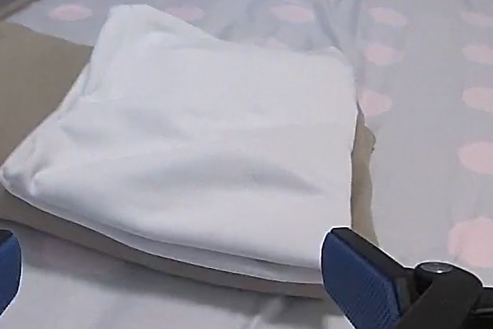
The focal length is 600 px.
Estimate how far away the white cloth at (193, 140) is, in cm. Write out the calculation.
Physical size ≈ 25.1 cm
Opposite edges: (58, 108), (350, 177)
Size in pixels = sqrt((350 - 58)^2 + (177 - 108)^2) = 300 px
Distance = focal length * physical size / size in pixels = 600 * 25.1 / 300 = 50.2 cm
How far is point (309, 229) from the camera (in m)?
0.419
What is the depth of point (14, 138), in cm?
52.3
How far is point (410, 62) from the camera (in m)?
0.812
